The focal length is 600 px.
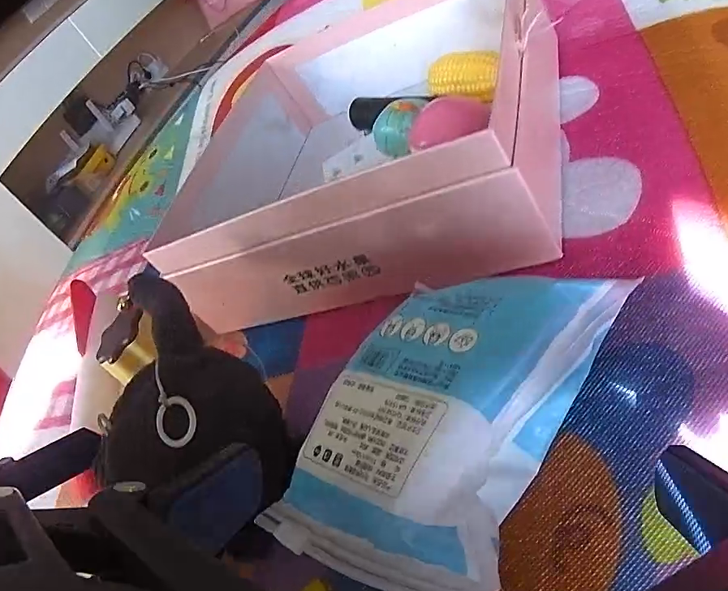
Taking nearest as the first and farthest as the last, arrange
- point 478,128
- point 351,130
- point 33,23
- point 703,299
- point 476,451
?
point 476,451
point 703,299
point 478,128
point 351,130
point 33,23

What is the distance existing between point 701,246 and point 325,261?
6.21 inches

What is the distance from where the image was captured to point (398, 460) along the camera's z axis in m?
0.16

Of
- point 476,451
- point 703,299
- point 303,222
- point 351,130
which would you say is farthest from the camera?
point 351,130

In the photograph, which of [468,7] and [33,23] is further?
[33,23]

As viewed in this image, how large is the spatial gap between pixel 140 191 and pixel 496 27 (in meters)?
0.38

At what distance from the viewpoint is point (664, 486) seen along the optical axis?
4.14 inches

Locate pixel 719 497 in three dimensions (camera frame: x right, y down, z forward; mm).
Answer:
(59, 35, 86)

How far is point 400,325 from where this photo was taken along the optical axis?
0.651 feet

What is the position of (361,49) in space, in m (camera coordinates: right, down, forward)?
(-0.006, -0.168, 0.393)

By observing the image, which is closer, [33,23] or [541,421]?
[541,421]

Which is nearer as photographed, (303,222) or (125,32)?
(303,222)

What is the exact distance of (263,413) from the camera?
8.71 inches

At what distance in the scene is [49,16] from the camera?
1.77m

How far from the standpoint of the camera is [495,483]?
170 mm

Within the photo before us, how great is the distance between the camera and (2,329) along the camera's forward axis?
4.719 feet

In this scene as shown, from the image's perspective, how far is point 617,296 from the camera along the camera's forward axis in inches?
6.90

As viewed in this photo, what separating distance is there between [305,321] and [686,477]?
22.9 cm

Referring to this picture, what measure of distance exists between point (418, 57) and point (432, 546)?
0.33m

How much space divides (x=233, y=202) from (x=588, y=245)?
0.725 ft

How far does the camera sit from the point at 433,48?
38.0 centimetres

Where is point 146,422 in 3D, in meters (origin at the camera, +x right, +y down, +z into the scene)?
(-0.079, 0.045, 0.204)

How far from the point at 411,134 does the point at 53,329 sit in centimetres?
40.4
